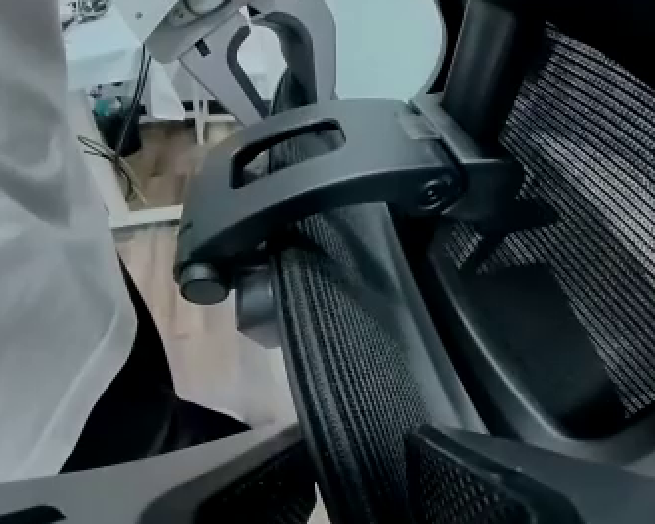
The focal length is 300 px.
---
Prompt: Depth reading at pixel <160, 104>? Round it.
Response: 68 centimeters

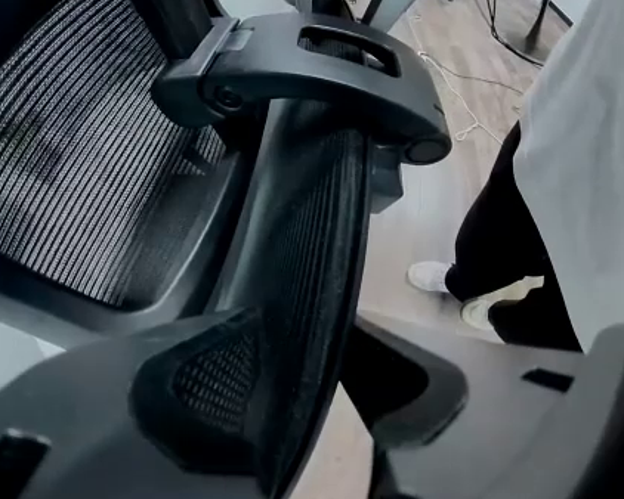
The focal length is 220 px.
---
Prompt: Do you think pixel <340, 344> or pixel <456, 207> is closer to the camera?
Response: pixel <340, 344>

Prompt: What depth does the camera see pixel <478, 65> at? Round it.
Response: 93 centimeters

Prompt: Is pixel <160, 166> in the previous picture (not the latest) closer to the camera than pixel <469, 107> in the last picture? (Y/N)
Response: N

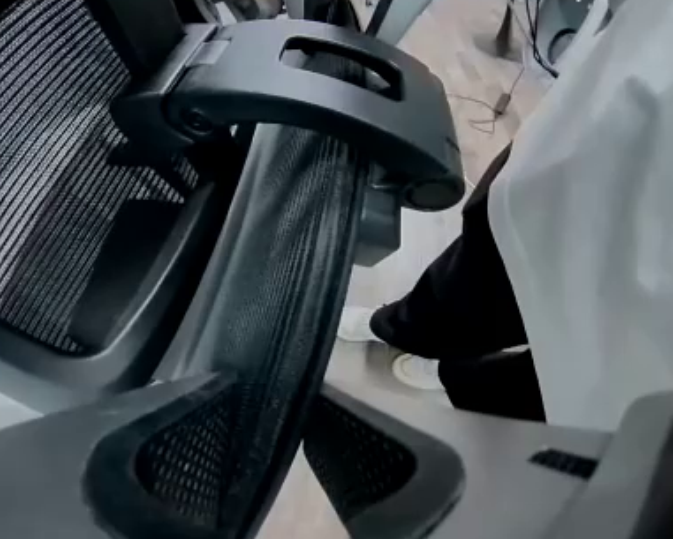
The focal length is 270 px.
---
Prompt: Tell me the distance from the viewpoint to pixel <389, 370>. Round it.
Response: 82 centimeters

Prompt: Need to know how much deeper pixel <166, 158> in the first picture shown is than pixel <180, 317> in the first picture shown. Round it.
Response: 46 centimeters

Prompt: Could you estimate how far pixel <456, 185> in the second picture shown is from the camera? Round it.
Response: 86 centimeters

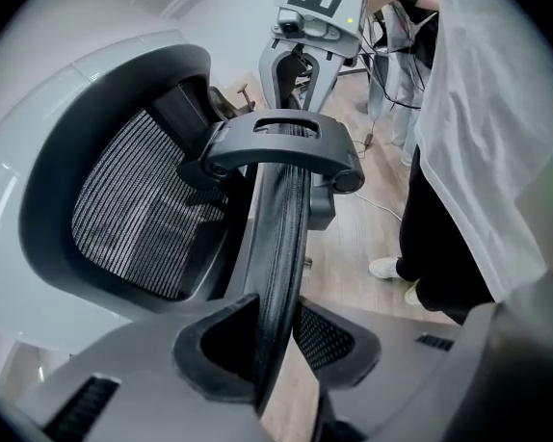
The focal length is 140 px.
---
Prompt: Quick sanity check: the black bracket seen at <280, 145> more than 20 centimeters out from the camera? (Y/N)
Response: N

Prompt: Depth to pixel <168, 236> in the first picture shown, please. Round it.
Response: 110 centimeters

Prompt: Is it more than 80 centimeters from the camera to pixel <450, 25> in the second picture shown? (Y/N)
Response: Y

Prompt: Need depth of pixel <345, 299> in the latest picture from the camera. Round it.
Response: 68 centimeters

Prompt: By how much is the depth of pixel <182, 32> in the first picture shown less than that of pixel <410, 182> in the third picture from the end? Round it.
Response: 73 centimeters

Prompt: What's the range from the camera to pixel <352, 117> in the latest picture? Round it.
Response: 134 centimeters

